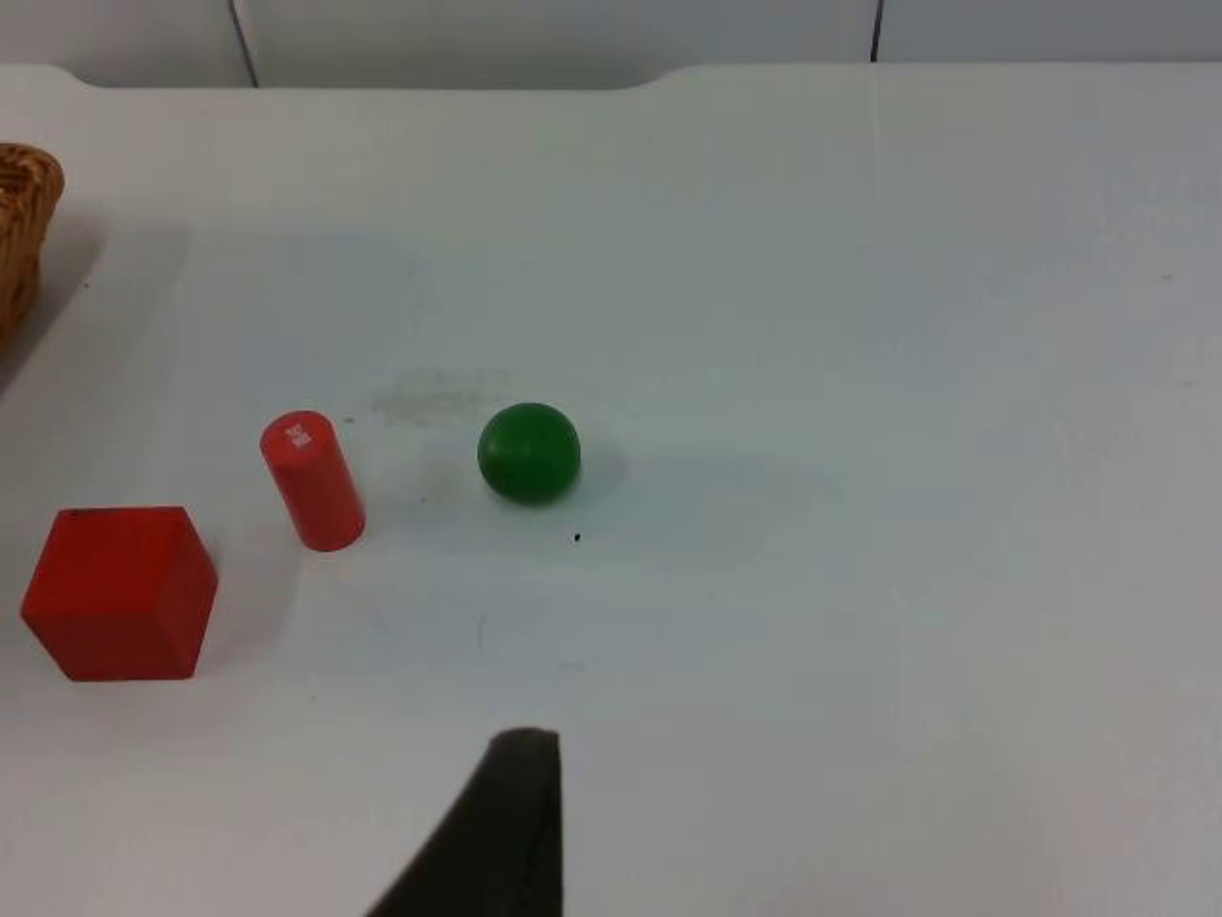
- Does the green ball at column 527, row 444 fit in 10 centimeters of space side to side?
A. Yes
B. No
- A
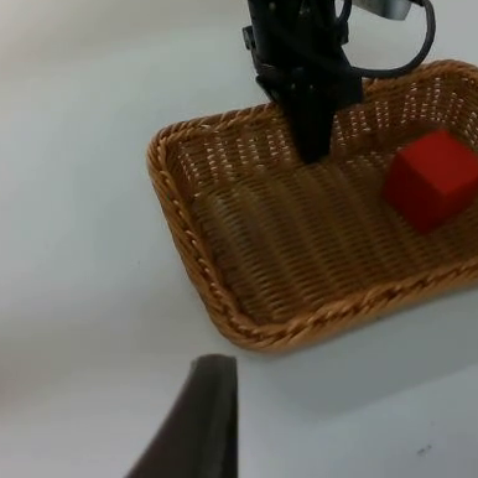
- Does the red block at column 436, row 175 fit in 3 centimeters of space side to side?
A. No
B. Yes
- A
